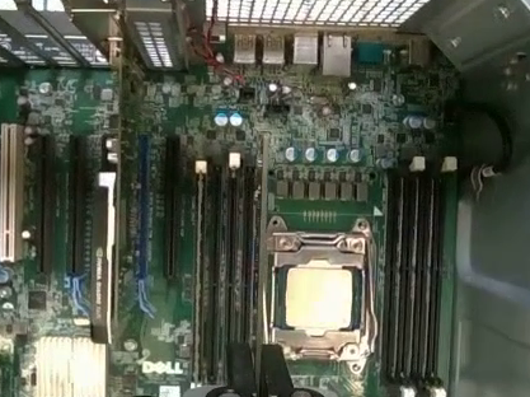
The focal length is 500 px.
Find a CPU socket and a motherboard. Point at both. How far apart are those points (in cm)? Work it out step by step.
CPU socket: pixel (320, 307), depth ≈ 32.1 cm
Motherboard: pixel (156, 219), depth ≈ 32.5 cm
Gap in the image plane ≈ 12.0 cm
Depth gap = 32.5 - 32.1 = 0.4 cm
Distance = √(gap in the image plane² + depth gap²) = √(12.0² + 0.4²) = 12.0 cm
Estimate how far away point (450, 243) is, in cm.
32.8
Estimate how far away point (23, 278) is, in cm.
32.5
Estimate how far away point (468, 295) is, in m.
0.316
